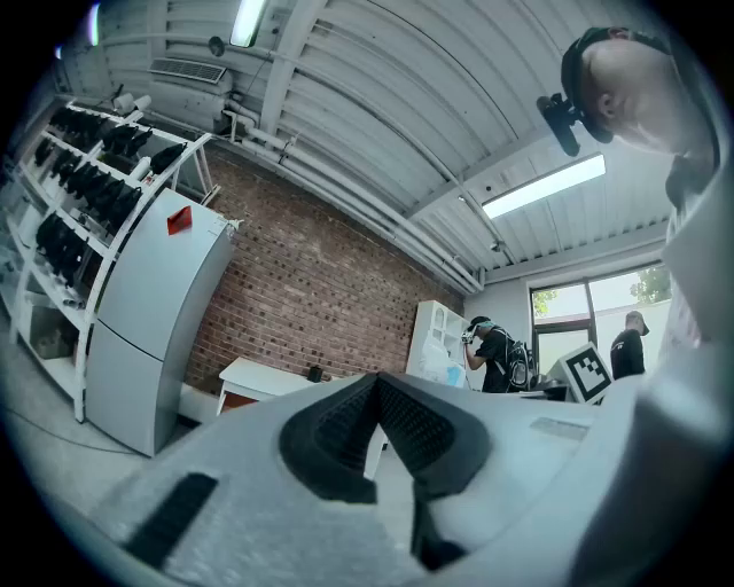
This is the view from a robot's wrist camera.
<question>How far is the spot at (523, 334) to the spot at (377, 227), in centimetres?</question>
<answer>Approx. 264.1 cm</answer>
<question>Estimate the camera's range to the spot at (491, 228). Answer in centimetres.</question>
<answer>Approx. 204.2 cm</answer>
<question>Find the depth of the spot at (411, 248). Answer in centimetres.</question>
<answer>Approx. 233.1 cm</answer>
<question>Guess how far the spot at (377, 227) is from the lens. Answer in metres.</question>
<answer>Approx. 2.086 m</answer>
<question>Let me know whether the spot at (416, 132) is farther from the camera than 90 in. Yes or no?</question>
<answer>No</answer>
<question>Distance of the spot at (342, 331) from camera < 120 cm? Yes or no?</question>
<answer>No</answer>
